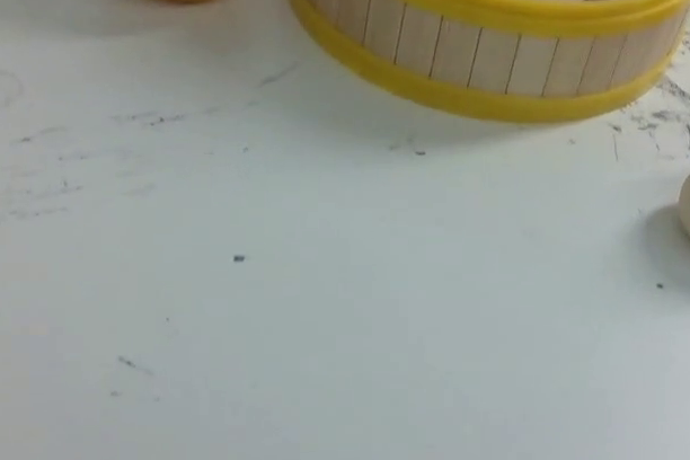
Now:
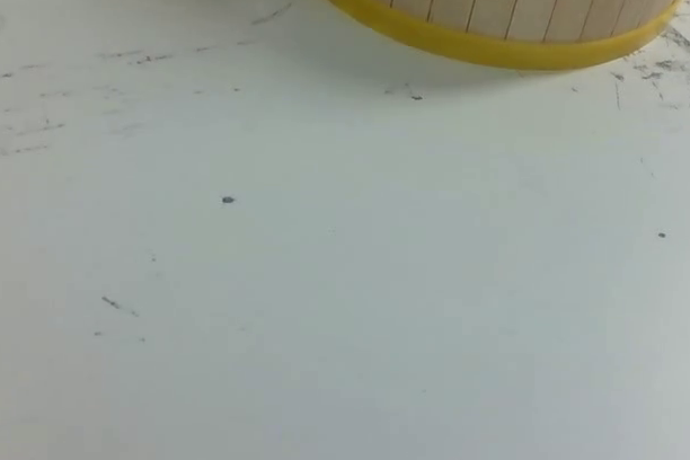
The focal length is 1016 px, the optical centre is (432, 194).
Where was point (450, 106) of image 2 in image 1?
[452, 160]
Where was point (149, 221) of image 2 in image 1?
[162, 280]
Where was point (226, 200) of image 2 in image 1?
[236, 259]
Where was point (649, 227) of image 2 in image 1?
[648, 277]
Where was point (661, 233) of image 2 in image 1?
[659, 283]
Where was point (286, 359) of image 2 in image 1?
[296, 414]
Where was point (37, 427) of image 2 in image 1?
out of view
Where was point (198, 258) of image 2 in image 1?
[210, 316]
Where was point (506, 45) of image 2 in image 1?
[506, 100]
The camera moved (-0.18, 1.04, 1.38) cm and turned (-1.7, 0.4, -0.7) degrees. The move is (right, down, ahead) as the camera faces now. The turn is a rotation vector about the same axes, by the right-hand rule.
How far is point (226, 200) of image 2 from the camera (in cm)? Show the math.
Match in image 1: (236, 259)
Lens distortion: small
Corrected for the turn = (236, 259) rotated by (1.7, -0.4, 0.7) degrees = (228, 226)
Disparity in y = 226 - 200 = 26 px
Pixels from centre = 226 - 194 = 32 px
Depth = (focal length * move down - pixels from centre * move ahead) / disparity = (1016 * 1.04 - 32 * 1.38) / 26 = (1056.64 - 44.16) / 26 = 1012.48 / 26 = 38.9 cm
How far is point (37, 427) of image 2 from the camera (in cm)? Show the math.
Match in image 1: out of view, so can't triangulate
Depth: about 31.6 cm
